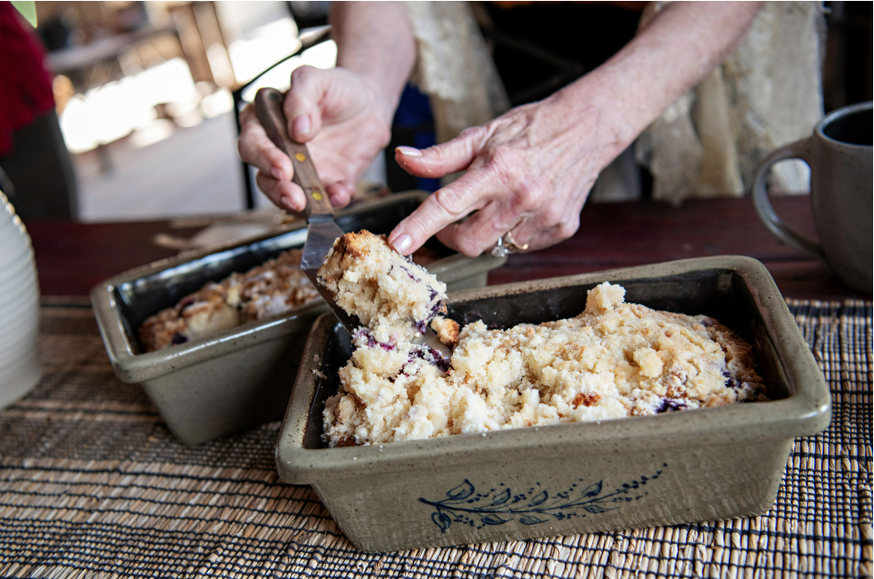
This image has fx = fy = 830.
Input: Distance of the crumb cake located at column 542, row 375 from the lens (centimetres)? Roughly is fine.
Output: 38
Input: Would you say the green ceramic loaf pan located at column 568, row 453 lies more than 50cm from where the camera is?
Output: No
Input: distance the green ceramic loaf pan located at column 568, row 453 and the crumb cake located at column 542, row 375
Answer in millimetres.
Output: 53
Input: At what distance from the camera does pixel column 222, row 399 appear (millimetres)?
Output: 464
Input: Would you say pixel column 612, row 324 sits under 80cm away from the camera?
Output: Yes
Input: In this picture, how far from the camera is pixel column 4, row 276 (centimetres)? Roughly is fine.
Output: 50
